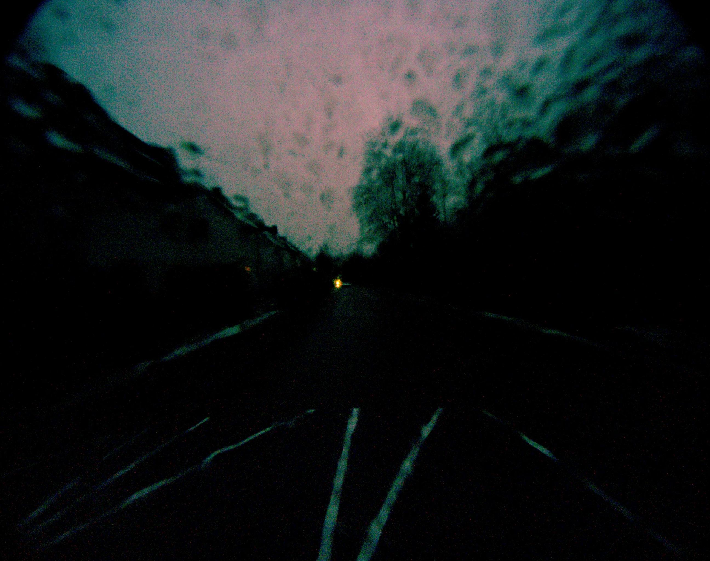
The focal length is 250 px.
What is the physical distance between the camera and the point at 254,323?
902cm

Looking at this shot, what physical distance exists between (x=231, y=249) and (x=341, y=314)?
321 inches

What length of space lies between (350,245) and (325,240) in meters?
15.8

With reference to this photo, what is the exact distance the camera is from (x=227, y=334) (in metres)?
7.32

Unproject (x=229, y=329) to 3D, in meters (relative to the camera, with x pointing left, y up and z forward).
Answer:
(4.03, -1.47, 7.92)

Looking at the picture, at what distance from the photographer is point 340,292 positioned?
33509 millimetres

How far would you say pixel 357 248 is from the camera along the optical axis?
121 ft

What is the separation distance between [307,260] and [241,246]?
820 inches

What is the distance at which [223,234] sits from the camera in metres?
15.0

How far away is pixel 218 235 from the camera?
49.2 feet

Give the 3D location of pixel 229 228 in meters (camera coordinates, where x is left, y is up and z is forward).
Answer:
(7.64, 3.26, 14.98)

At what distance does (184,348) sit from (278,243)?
18994 mm

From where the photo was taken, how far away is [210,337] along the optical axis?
7001 mm

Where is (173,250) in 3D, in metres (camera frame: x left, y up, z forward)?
(10.14, 1.83, 13.83)

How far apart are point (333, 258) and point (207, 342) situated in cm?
4576

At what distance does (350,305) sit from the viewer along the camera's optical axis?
17.1 m

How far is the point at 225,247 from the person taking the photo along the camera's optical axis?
593 inches
